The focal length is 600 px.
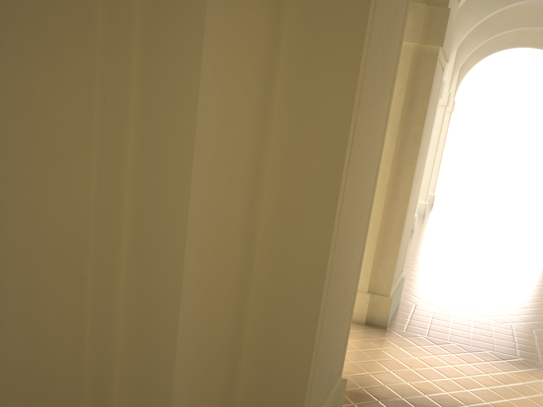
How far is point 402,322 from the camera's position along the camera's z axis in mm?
8303

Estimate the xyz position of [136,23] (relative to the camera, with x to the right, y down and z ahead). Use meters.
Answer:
(-0.55, -0.72, 2.66)

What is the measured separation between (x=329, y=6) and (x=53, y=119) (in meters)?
1.73

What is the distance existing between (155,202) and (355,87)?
133 centimetres

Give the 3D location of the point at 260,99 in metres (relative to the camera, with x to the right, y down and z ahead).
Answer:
(-0.05, -0.54, 3.32)

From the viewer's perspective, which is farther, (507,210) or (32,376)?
(507,210)

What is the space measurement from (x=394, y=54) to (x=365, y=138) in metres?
0.80

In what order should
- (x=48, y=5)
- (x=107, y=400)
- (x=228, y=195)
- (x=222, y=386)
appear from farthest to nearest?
(x=222, y=386), (x=228, y=195), (x=107, y=400), (x=48, y=5)

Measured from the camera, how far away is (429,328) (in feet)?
26.8

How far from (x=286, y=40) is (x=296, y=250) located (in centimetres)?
116

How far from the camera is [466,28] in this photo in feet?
52.2

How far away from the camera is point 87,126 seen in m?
2.49

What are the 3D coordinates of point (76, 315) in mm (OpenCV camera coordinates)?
(-842, 484, 2573)

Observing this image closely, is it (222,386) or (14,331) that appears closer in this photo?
(14,331)

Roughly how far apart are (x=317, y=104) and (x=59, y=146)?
1.58 m

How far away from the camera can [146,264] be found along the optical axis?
9.12 ft

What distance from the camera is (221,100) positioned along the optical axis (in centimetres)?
284

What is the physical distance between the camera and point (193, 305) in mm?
2882

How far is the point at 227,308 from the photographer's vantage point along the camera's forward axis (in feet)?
11.0

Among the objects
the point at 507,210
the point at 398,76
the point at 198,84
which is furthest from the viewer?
the point at 507,210

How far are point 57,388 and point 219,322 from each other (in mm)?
998

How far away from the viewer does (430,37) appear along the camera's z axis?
7.52 m

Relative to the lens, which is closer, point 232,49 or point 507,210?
point 232,49
